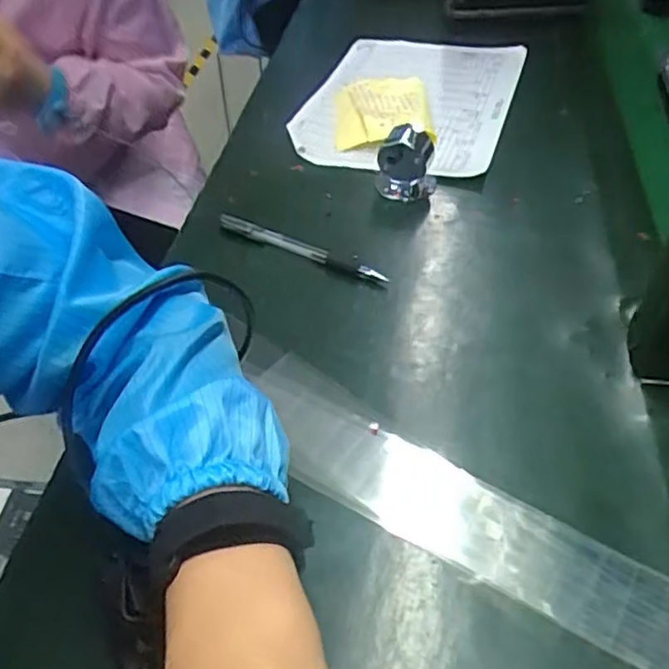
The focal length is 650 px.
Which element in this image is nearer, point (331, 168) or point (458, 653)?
point (458, 653)

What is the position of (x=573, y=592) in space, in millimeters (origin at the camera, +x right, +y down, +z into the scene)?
(118, 128, 320)

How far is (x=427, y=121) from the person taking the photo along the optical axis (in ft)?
2.19

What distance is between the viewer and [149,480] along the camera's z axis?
27.9 centimetres

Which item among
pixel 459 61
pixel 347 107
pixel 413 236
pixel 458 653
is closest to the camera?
pixel 458 653

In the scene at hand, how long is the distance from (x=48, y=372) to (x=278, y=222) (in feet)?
0.88

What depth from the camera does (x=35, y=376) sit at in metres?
0.33

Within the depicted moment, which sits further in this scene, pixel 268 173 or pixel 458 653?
pixel 268 173

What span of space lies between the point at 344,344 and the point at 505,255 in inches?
6.19

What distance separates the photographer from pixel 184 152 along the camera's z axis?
109.1 centimetres

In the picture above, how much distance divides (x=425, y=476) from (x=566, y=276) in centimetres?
20.2

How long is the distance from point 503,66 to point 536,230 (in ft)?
1.17

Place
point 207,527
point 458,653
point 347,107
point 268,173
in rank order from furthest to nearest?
point 347,107 > point 268,173 > point 458,653 > point 207,527

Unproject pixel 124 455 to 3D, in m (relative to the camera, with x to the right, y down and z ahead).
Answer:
(-0.091, 0.052, 0.280)

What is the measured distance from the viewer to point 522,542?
33.9 cm

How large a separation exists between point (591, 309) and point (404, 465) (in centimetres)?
18.5

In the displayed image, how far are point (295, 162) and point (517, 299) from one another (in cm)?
28.7

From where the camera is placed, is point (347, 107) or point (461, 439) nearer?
point (461, 439)

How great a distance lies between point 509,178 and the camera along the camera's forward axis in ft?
1.95

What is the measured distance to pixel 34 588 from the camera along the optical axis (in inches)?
13.71

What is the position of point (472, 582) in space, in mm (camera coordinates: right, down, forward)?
(70, 125, 327)

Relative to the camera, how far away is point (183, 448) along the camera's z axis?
0.916 ft

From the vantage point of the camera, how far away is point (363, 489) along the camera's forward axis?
1.198 feet
